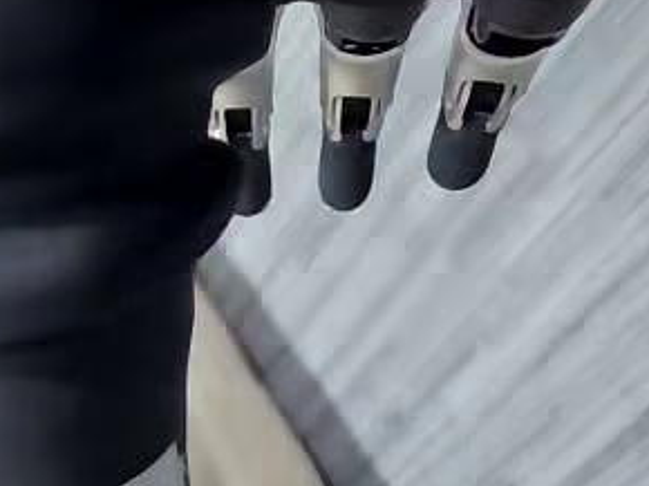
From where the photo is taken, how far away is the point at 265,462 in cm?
74.6

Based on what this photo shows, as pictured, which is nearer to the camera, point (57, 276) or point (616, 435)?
point (57, 276)

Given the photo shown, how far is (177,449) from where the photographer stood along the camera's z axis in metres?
0.070

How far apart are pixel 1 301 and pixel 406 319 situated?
2.442 ft

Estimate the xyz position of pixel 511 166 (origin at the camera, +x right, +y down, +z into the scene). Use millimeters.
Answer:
(190, -75, 744)

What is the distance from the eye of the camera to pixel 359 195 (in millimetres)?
192

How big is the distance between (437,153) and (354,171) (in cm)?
2.1

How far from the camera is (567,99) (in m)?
0.722

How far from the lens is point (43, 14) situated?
0.046 m

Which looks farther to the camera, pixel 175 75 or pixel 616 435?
pixel 616 435

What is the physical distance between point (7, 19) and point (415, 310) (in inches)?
29.35

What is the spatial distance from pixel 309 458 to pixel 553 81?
1.628 ft

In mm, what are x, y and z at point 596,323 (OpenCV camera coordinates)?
(248, 77, 650)

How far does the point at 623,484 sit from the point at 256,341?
1.578 ft

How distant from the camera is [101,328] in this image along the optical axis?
5.7 centimetres

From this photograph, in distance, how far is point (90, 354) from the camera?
5.7 centimetres

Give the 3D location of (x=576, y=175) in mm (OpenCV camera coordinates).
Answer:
(238, -61, 695)

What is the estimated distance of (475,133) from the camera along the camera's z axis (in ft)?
0.556

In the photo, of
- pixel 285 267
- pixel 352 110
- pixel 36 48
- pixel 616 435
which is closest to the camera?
pixel 36 48

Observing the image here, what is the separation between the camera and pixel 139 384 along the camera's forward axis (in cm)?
6.1

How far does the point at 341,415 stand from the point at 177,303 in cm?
76.7

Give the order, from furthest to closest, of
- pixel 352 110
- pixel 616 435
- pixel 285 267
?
pixel 285 267 > pixel 616 435 > pixel 352 110

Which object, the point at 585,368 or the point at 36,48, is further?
the point at 585,368
